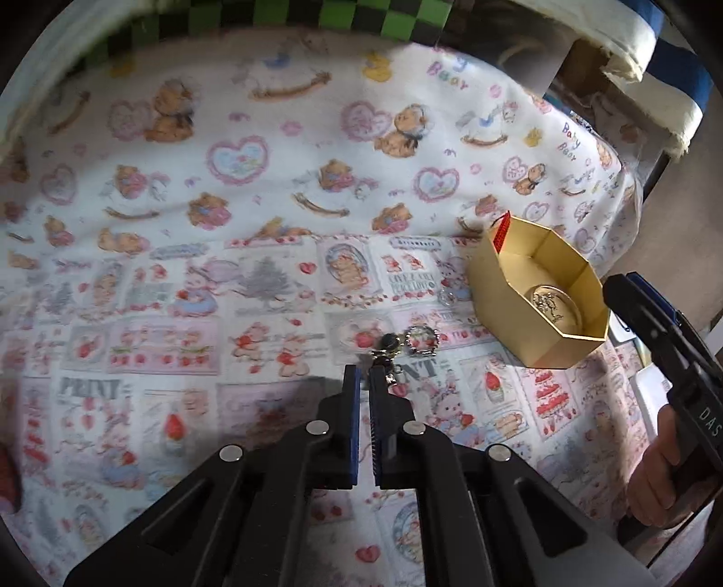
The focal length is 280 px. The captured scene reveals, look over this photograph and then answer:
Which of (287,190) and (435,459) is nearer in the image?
(435,459)

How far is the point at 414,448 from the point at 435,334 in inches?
3.94

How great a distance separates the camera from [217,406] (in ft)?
0.370

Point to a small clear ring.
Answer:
(448, 298)

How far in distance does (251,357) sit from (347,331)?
54 mm

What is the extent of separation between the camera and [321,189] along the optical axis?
165 millimetres

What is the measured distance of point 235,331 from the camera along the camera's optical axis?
138mm

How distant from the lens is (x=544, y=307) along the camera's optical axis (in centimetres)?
19.5

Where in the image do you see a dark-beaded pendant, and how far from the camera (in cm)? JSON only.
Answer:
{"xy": [387, 346], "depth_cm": 15.4}

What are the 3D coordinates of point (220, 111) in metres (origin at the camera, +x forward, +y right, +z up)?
(0.102, -0.070, 0.096)

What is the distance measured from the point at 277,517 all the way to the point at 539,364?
0.592 ft

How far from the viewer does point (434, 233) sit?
0.732ft

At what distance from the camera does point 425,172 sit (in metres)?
0.170

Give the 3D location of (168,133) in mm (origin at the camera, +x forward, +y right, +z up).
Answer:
(100, -101, 88)

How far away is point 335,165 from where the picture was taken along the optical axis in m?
0.152

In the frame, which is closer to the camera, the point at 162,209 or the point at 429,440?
the point at 429,440

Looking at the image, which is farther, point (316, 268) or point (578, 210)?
point (578, 210)

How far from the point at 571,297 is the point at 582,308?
0.019 meters

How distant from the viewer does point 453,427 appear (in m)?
0.131
